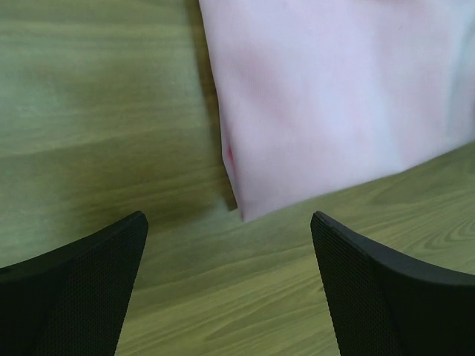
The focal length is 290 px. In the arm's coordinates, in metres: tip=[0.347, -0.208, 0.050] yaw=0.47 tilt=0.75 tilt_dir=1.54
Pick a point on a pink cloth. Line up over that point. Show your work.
Pink cloth: pixel (342, 93)
Where the gripper would land: (207, 201)
Gap right in the image ≈ 0.087 m
Gap up in the image ≈ 0.065 m
Image right, in the arm's axes = (cos(yaw), sin(yaw)) = (cos(0.47), sin(0.47)) = (0.892, 0.453)
Image up, in the arm's axes = (-sin(yaw), cos(yaw)) = (-0.453, 0.892)
Move = gap right × image right + gap up × image up = 0.087 × (0.892, 0.453) + 0.065 × (-0.453, 0.892) = (0.048, 0.097) m
Goal = tip + move = (0.347, -0.208) + (0.048, 0.097) = (0.395, -0.111) m
Distance to move = √(0.048² + 0.097²) = 0.108 m
Lined up before moving (within 0.02 m)? 0.108 ≥ 0.02, so no
